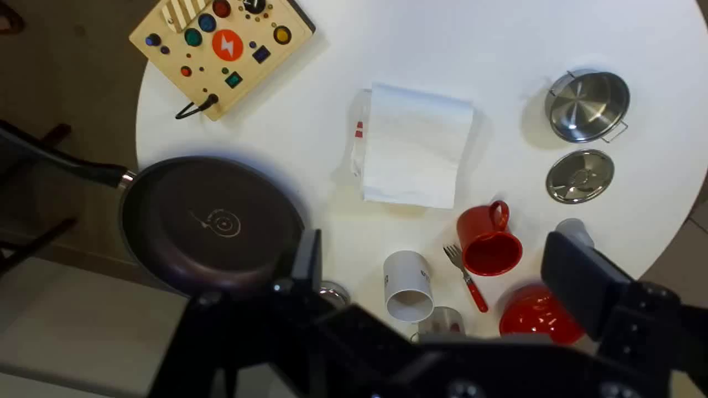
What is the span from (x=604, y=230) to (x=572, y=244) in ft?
2.148

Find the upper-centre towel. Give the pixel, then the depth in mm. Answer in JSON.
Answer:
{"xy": [417, 149], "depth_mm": 598}

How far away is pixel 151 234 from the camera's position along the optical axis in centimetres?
72.0

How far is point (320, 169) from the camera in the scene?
0.654 metres

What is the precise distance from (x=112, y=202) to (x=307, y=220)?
1.356 meters

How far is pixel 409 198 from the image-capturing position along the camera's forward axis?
625 millimetres

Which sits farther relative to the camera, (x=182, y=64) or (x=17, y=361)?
(x=17, y=361)

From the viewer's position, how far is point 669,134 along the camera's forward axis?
59.8 cm

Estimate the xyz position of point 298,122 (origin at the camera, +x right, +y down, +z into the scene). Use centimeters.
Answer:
(-8.4, -11.7, 61.2)

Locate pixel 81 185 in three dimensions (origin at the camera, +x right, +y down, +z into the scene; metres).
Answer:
(-1.113, -0.059, 1.658)

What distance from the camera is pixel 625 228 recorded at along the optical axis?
693mm

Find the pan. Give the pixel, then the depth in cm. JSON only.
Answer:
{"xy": [204, 215], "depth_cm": 71.3}

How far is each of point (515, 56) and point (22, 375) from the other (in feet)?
5.719

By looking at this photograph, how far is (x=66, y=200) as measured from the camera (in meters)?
1.705

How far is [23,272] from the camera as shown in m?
1.724

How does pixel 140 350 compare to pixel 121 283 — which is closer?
pixel 140 350

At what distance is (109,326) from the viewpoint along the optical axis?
160.5 cm

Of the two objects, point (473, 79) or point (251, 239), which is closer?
point (473, 79)

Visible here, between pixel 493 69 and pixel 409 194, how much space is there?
212mm
